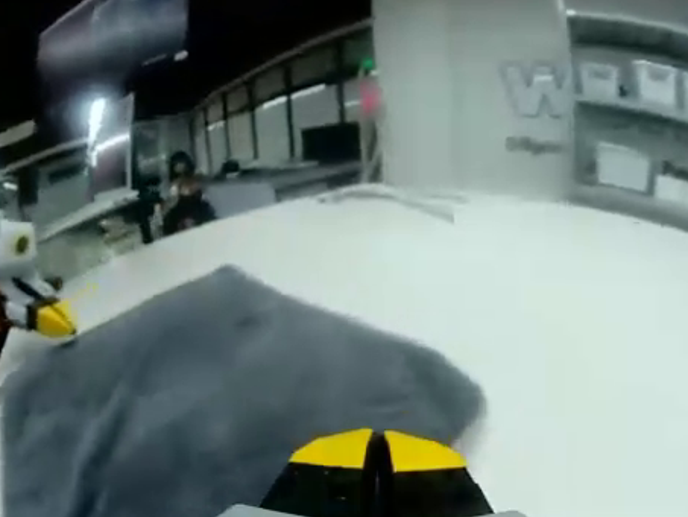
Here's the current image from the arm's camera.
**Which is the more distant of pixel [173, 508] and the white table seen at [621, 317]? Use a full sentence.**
Between pixel [173, 508] and the white table seen at [621, 317], the more distant from the lens is the white table seen at [621, 317].

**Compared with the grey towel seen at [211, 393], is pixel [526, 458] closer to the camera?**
yes

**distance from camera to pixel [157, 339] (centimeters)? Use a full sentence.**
Pixel [157, 339] has a depth from the camera of 25.4 cm.

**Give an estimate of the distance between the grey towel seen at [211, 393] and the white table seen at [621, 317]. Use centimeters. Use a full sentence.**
The actual distance between the grey towel seen at [211, 393] and the white table seen at [621, 317] is close to 36.6 cm.

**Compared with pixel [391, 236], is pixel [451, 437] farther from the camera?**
no

